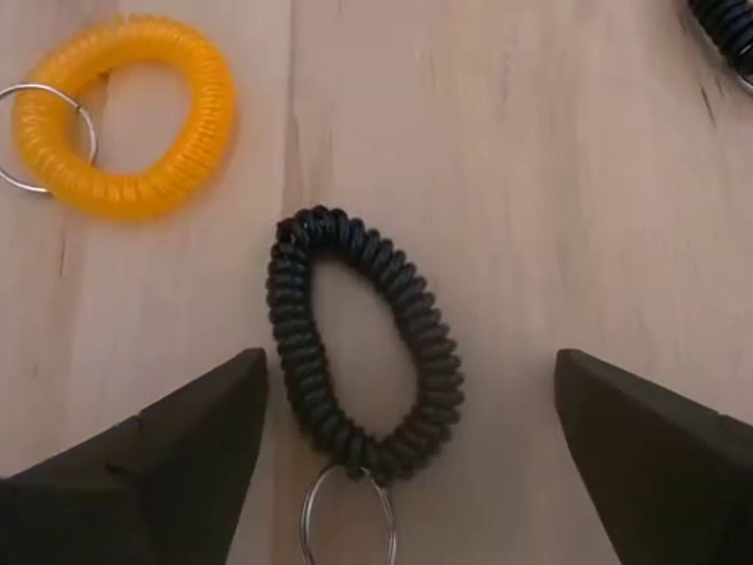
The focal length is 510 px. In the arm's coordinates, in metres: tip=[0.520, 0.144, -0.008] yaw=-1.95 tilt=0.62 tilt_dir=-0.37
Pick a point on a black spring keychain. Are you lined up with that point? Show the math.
Black spring keychain: at (366, 349)
Where the gripper would land if lowered vertically: (415, 371)
Gap right in the image ≈ -0.010 m
Gap up in the image ≈ 0.004 m
Image right, in the arm's axes = (cos(yaw), sin(yaw)) = (cos(-1.95), sin(-1.95)) = (-0.370, -0.929)
Image up, in the arm's axes = (-sin(yaw), cos(yaw)) = (0.929, -0.370)
Move = gap right · image right + gap up · image up = -0.010 · (-0.370, -0.929) + 0.004 · (0.929, -0.370) = (0.007, 0.008) m
Goal = tip + move = (0.520, 0.144) + (0.007, 0.008) = (0.527, 0.152) m
Length of the move = √(0.007² + 0.008²) = 0.011 m
Lined up (within 0.02 m)? 0.011 < 0.02, so yes
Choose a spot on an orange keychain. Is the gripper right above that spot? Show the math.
Orange keychain: at (126, 115)
Where the gripper would land if lowered vertically: (415, 371)
Gap right in the image ≈ -0.068 m
Gap up in the image ≈ 0.060 m
Image right, in the arm's axes = (cos(yaw), sin(yaw)) = (cos(-1.95), sin(-1.95)) = (-0.370, -0.929)
Image up, in the arm's axes = (-sin(yaw), cos(yaw)) = (0.929, -0.370)
Move = gap right · image right + gap up · image up = -0.068 · (-0.370, -0.929) + 0.060 · (0.929, -0.370) = (0.081, 0.041) m
Goal = tip + move = (0.520, 0.144) + (0.081, 0.041) = (0.601, 0.185) m
Length of the move = √(0.081² + 0.041²) = 0.091 m
Lined up (within 0.02 m)? 0.091 ≥ 0.02, so no
